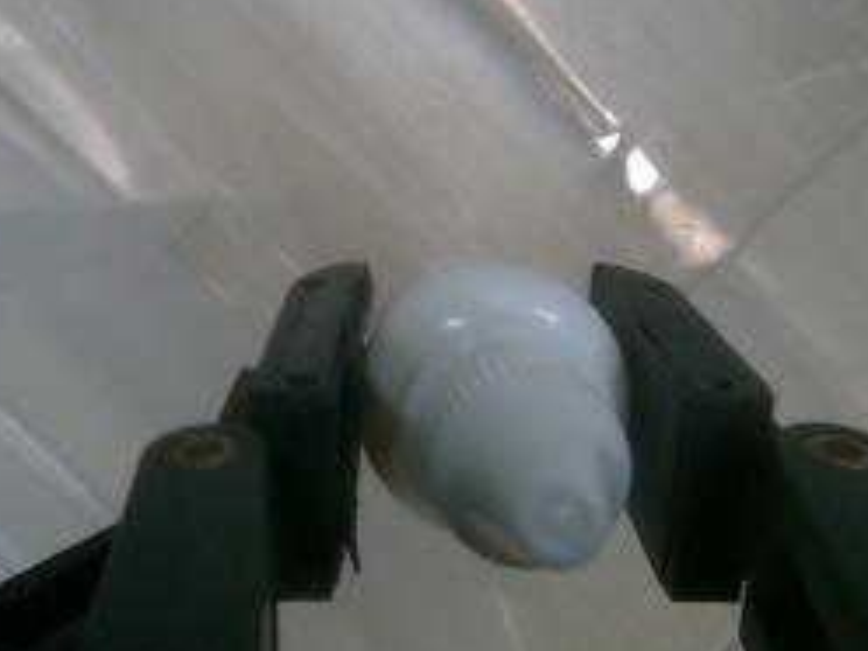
Query: How far should the jaws open to grab the white bulb?
Result: 2.8cm.
Query: depth of the white bulb
[A] 4.0cm
[B] 7.0cm
Result: B
